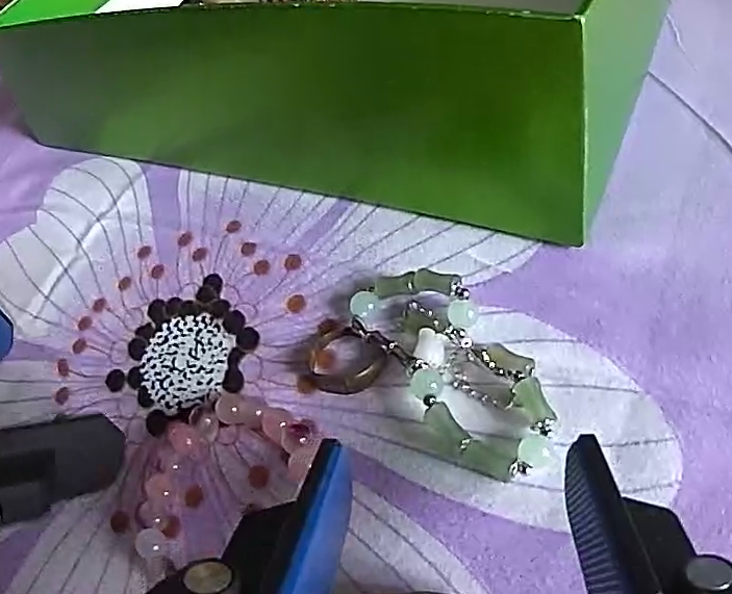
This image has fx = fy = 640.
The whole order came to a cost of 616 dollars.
> Tell me the distance between the camera and the green box seen at [346, 103]. Reply in plain English.
Looks like 0.172 meters.
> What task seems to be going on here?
A gripper seems to be reaching for beaded jewelry lying on a flowered cloth, perhaps to put it in a box.
> what is the distance from camera to the spot at [100, 138] minus the distance to the spot at [246, 505]
Reply in plain English.
0.108 meters farther.
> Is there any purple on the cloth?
Yes, there is.
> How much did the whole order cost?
616 dollars
> Which is the more distant of the spot at [521, 371] and the spot at [664, 202]? Reply in plain English.
Looks like the spot at [664, 202].
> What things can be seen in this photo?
A green box, a green beaded piece of jewelry, a string of pink beads, a brownish ring, a flowered cloth and gripper jaws are in view.
